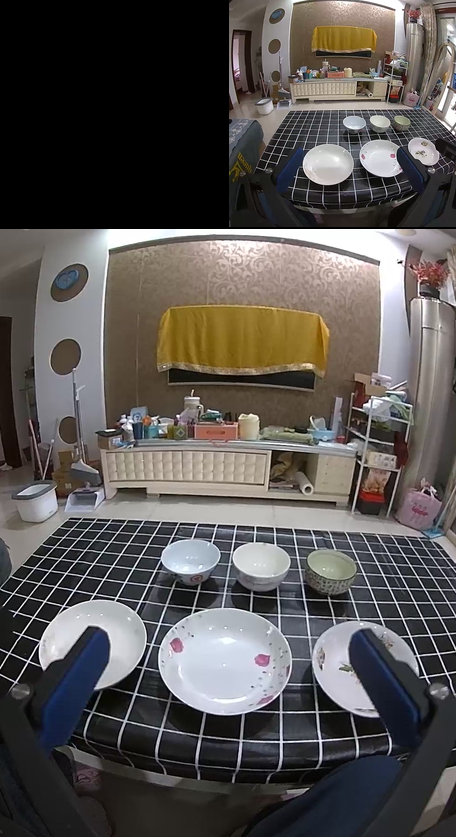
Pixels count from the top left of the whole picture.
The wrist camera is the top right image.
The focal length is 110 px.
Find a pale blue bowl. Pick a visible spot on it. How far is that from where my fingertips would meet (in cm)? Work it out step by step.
Where the fingertips would meet: pixel (349, 143), depth: about 13.1 cm
Pale blue bowl: pixel (354, 124), depth: about 58.0 cm
Forward = object depth - fingertip depth = 58.0 - 13.1 = 44.9 cm
Right of the fingertips: about 2.6 cm
Down from the fingertips: about 1.7 cm
Distance = sqrt(forward^2 + right^2 + down^2) = sqrt(44.9^2 + 2.6^2 + 1.7^2) = 45.0 cm
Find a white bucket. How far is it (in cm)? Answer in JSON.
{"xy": [264, 105], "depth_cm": 133.4}
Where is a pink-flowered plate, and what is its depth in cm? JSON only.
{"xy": [379, 158], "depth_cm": 40.8}
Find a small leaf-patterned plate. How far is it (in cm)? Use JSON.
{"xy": [423, 151], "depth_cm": 42.3}
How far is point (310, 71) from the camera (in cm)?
168.7
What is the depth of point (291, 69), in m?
1.855
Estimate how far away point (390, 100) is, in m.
1.995
